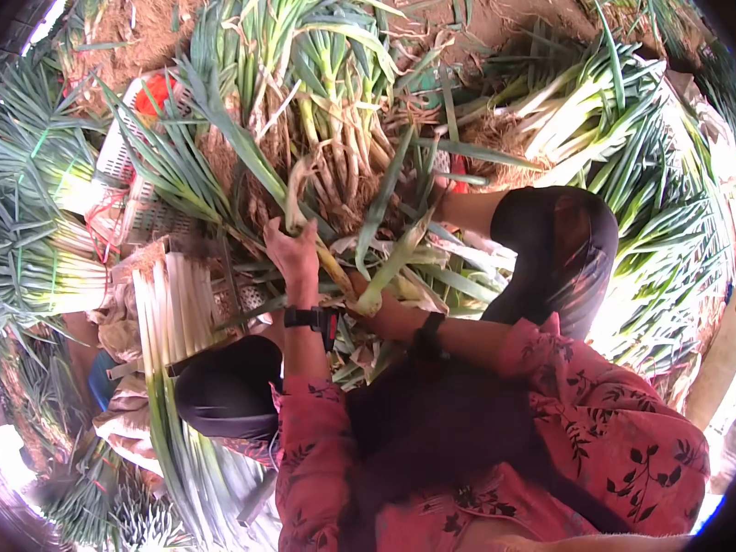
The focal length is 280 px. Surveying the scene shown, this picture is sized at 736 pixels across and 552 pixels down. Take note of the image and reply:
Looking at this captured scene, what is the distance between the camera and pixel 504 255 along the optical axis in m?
0.64

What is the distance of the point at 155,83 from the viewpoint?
0.47 meters

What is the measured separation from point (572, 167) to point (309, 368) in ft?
2.49

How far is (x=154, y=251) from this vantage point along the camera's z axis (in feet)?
1.72

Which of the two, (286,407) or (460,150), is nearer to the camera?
(286,407)

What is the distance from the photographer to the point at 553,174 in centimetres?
55.8

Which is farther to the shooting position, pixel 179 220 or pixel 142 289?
pixel 179 220

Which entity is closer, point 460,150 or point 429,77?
point 460,150

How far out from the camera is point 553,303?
0.33 m

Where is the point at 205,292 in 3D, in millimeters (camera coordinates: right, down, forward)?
(-389, 42, 597)

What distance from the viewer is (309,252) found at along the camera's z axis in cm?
40.7

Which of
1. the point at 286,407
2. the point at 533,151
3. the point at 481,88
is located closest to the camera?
the point at 286,407

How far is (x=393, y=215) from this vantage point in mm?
666

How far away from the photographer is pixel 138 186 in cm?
51.9

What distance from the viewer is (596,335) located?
1.927 feet

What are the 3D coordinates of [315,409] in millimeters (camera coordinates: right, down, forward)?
(-65, 169, 324)

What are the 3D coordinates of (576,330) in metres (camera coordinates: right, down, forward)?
(0.315, 0.083, 0.334)

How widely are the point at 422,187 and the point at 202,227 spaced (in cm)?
70.5

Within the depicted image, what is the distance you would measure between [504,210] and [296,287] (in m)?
0.36

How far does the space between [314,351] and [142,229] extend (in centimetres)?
64.9

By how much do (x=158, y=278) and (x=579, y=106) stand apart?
1.20 m

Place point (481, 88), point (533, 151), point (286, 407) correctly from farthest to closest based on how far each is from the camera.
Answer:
point (481, 88)
point (533, 151)
point (286, 407)

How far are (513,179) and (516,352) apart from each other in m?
0.43
